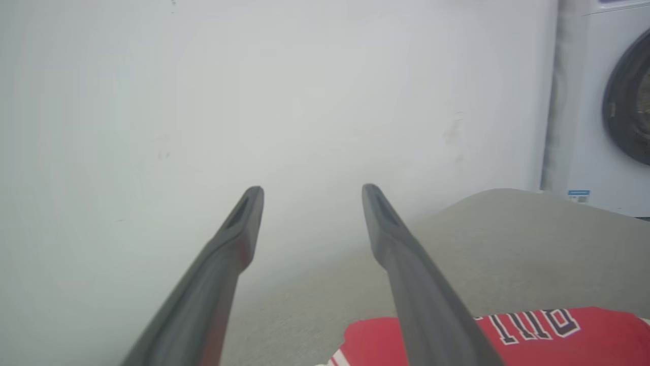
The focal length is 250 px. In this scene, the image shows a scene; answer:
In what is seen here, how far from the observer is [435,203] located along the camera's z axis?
28.14 inches

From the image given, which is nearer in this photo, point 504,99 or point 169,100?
point 169,100

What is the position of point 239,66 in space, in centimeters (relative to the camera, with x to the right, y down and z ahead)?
(-15.7, -20.5, 46.3)

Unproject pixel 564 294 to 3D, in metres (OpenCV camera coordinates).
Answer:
(0.308, 0.152, 0.295)

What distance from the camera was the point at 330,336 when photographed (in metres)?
0.308

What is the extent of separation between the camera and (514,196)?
56.1 cm

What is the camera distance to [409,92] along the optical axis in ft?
1.986

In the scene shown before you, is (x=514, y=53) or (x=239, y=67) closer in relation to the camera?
(x=239, y=67)

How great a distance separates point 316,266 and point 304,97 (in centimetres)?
39.8

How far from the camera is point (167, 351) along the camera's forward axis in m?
0.048

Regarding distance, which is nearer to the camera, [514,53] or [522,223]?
[522,223]

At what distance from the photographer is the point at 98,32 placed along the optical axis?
1.237 ft

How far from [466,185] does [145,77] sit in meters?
0.838

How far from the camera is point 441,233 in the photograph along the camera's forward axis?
18.84 inches

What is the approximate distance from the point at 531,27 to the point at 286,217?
2.835 feet

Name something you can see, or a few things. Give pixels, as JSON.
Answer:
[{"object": "washing machine", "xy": [614, 102]}]

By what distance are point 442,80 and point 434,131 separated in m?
0.131

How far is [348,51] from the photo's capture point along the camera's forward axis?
532mm
